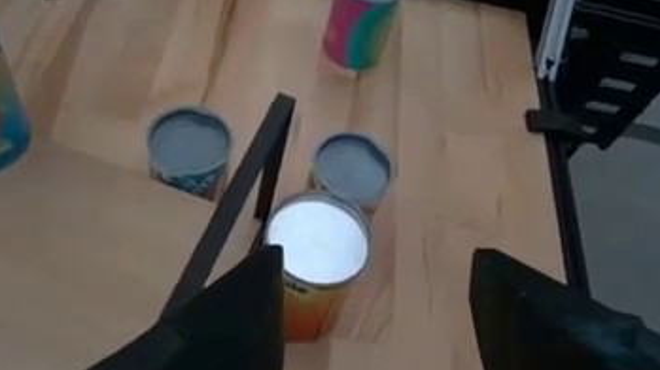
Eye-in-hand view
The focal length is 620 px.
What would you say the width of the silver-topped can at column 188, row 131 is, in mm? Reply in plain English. Side to side, the width of the silver-topped can at column 188, row 131 is about 60mm.
